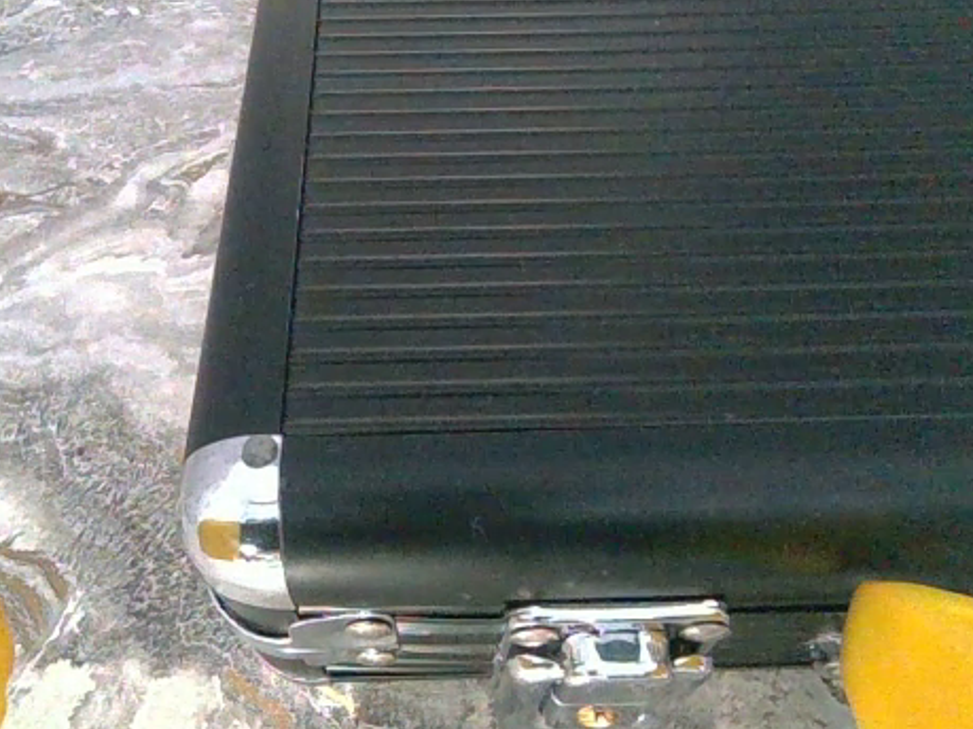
Find: distance between gripper tips and the metal latch at (611, 647). Report lengths in m.
0.024
Find: distance between gripper tips and the chrome corner cap at (234, 524). Report lengths in m.
0.024
